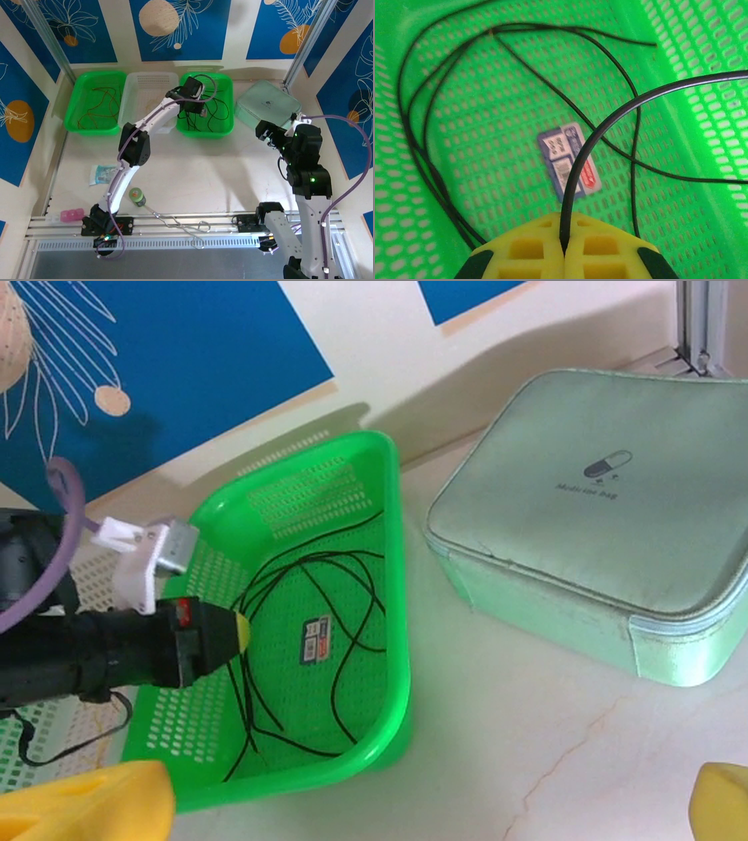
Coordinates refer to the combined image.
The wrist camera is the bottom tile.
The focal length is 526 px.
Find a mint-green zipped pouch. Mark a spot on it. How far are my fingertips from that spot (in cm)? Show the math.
Where the fingertips would meet: pixel (431, 788), depth ≈ 9.4 cm
Mint-green zipped pouch: pixel (627, 506), depth ≈ 38.2 cm
Forward = object depth − fingertip depth = 38.2 − 9.4 = 28.8 cm
Right of the fingertips ≈ 14.7 cm
Down from the fingertips ≈ -10.2 cm
Distance = √(forward² + right² + down²) = √(28.8² + 14.7² + (-10.2)²) = 33.9 cm
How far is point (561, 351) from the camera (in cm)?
60.5
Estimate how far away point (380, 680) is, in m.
0.49
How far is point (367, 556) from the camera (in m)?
0.58
